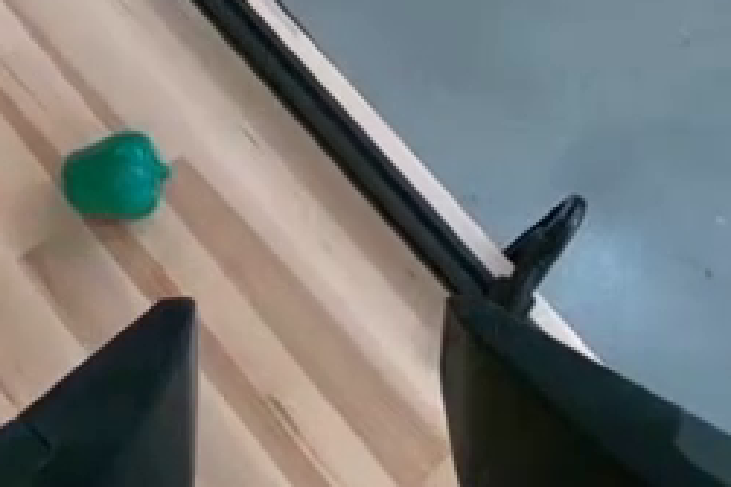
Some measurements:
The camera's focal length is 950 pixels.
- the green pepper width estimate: 5.8 centimetres
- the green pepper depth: 51.0 centimetres
